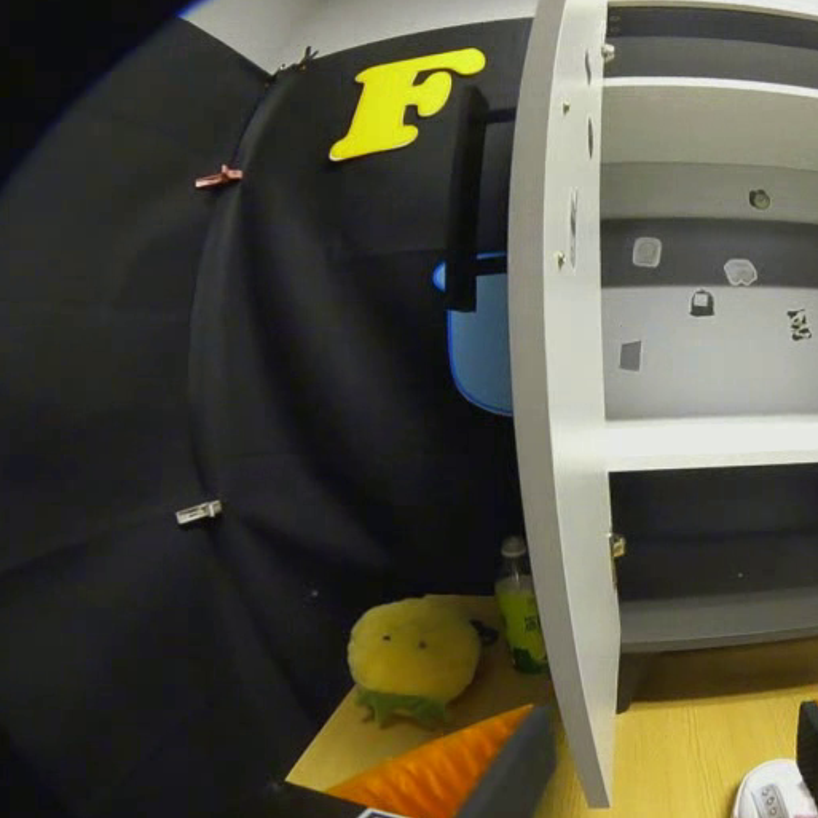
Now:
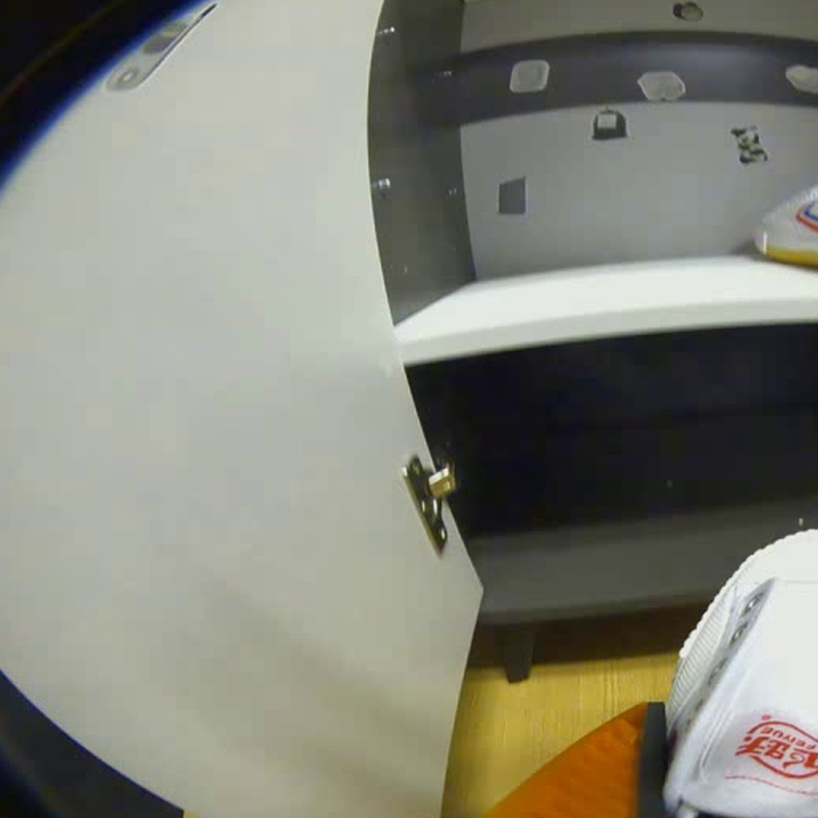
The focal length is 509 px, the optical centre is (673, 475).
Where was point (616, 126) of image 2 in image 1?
[707, 305]
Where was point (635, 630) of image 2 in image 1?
[705, 682]
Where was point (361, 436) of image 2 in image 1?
[599, 507]
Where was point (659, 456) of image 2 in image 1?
[729, 555]
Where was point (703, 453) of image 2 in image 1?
[761, 554]
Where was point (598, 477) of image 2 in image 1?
[687, 567]
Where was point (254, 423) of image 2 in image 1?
[587, 484]
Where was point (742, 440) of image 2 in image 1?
[787, 546]
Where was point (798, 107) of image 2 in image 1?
out of view
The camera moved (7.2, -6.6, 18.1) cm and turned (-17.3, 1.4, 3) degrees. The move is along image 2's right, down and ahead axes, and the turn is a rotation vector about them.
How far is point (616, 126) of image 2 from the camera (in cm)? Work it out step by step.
In image 1: (707, 305)
Lens distortion: too large to triangulate
Depth ≈ 39.2 cm
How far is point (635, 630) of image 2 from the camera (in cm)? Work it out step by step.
In image 1: (705, 682)
Lens distortion: too large to triangulate
Depth ≈ 44.8 cm
